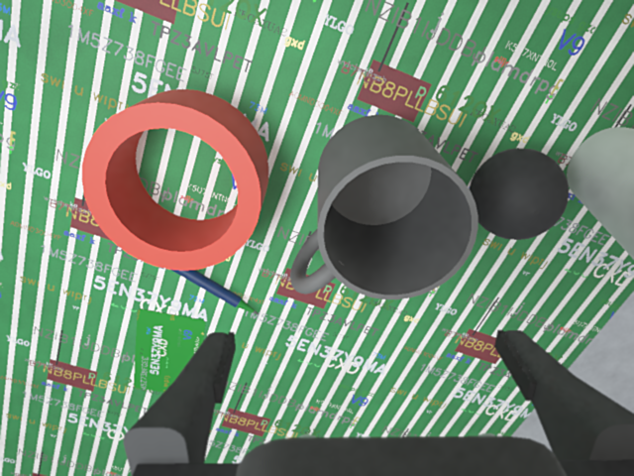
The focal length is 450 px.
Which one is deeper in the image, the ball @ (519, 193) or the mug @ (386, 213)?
the mug
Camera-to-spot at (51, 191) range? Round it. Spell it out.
twelve inches
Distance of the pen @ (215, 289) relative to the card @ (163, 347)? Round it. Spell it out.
three inches
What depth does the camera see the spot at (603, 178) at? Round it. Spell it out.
ten inches
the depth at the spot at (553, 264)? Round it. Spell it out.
thirteen inches
